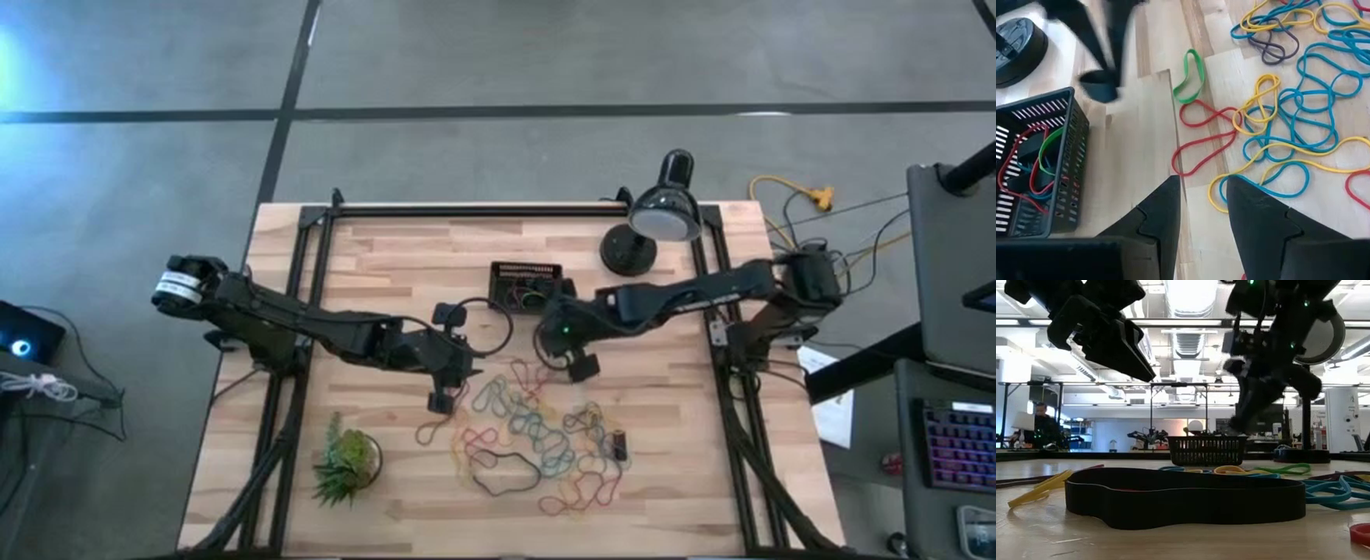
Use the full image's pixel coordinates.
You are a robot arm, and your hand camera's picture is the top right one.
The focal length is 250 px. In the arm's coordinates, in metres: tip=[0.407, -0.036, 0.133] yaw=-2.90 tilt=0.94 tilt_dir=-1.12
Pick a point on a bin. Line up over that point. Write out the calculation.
Bin: pixel (1016, 166)
Going straight down, the gripper lands at: (1233, 240)
Offset right in the picture: about -0.242 m
Offset up in the picture: about 0.089 m
Picture right, in the arm's axes = (cos(yaw), sin(yaw)) = (cos(-2.90), sin(-2.90)) = (-0.971, -0.239)
Picture up, in the arm's axes = (-sin(yaw), cos(yaw)) = (0.239, -0.971)
Move = offset right * picture right + offset up * picture up = -0.242 * (-0.971, -0.239) + 0.089 * (0.239, -0.971) = (0.256, -0.029) m
New position = tip + move = (0.407, -0.036) + (0.256, -0.029) = (0.663, -0.065) m
Distance to move = sqrt(0.256^2 + (-0.029)^2) = 0.258 m
Lined up to begin with (within 0.02 m)? 0.258 >= 0.02, so no
